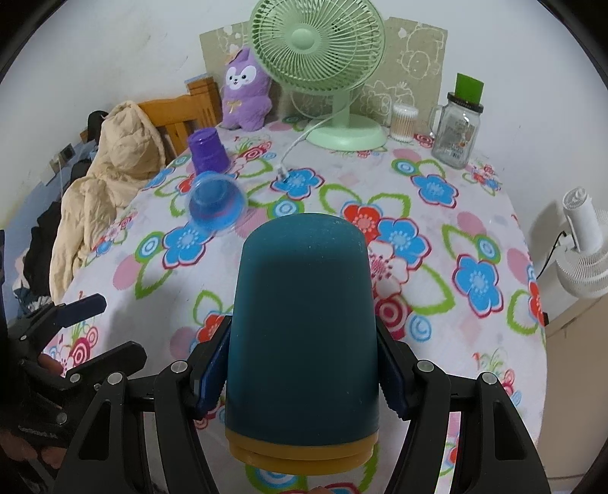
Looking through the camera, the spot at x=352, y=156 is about thirty-eight centimetres away.
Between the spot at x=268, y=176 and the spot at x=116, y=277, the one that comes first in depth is the spot at x=116, y=277.
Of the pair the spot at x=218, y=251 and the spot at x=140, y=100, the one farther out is the spot at x=140, y=100.
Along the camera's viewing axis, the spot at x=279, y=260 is nine centimetres out.
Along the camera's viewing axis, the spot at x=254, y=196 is thirty-three centimetres out.
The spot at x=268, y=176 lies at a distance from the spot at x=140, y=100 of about seventy-one centimetres.
